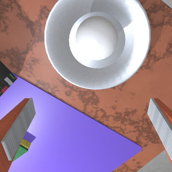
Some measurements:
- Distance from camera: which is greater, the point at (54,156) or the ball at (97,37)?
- the point at (54,156)
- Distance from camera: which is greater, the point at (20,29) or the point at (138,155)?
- the point at (138,155)
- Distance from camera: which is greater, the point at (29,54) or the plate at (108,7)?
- the point at (29,54)
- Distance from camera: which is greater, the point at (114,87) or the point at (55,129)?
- the point at (55,129)
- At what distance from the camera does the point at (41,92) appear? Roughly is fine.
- 32 centimeters
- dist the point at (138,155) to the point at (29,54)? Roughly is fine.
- 40 centimeters
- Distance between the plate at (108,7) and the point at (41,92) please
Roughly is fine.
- 22 centimeters
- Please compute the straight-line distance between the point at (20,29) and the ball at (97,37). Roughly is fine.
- 15 centimeters
